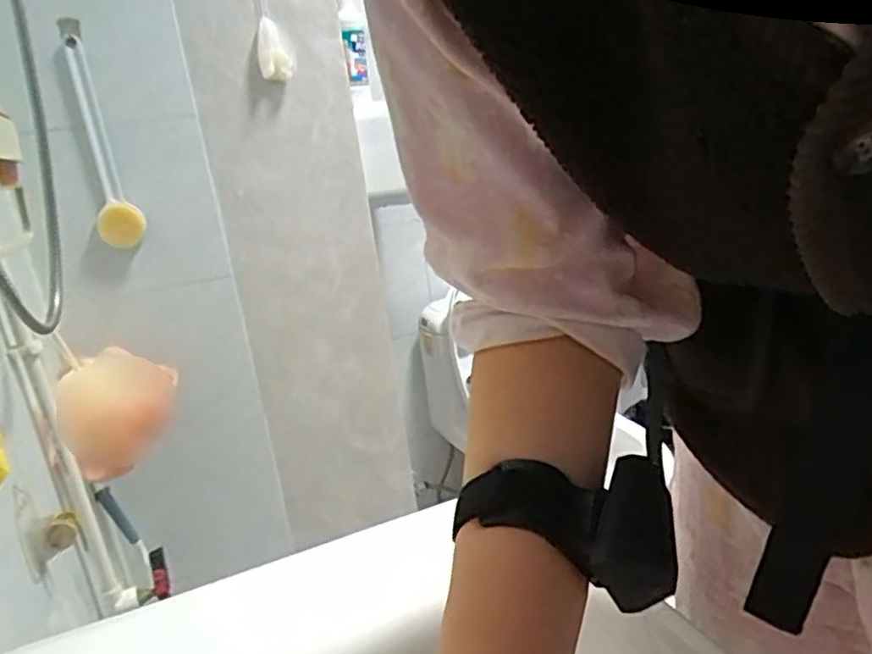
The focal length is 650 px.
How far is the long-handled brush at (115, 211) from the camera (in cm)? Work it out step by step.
Opposite edges: (63, 44), (137, 246)
Actual span parallel to the image plane ≈ 37.2 cm
Apparent span = √((137 − 63)² + (246 − 44)²) = 215 px
Distance = focal length × actual span ÷ apparent span = 650 × 37.2 ÷ 215 = 112.5 cm
